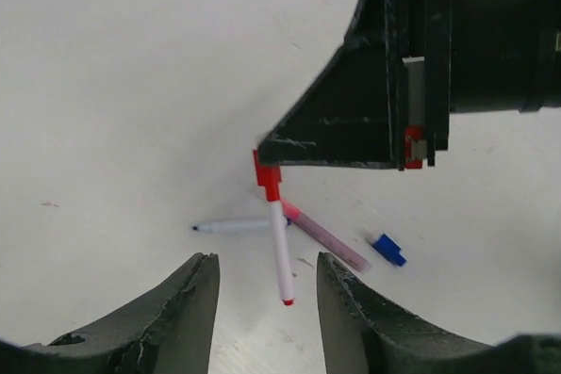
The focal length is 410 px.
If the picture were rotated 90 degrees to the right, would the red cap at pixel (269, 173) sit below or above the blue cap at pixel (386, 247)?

Above

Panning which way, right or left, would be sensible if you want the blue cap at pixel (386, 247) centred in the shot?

Right

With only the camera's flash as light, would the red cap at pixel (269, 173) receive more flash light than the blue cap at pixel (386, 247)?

Yes

